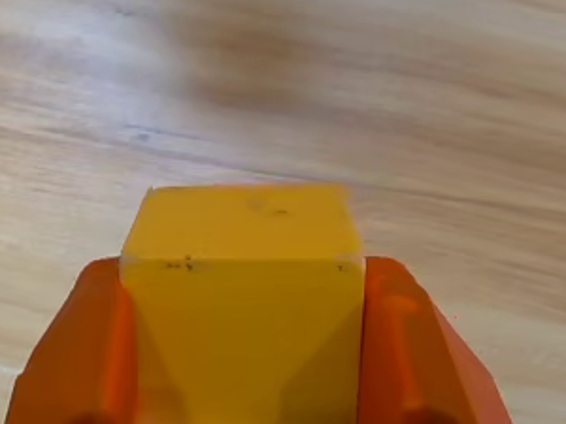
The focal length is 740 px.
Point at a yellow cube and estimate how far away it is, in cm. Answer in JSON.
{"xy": [240, 276], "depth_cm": 12.4}
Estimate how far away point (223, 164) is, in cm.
24.2
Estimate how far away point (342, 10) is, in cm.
22.0
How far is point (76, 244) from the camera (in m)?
0.256
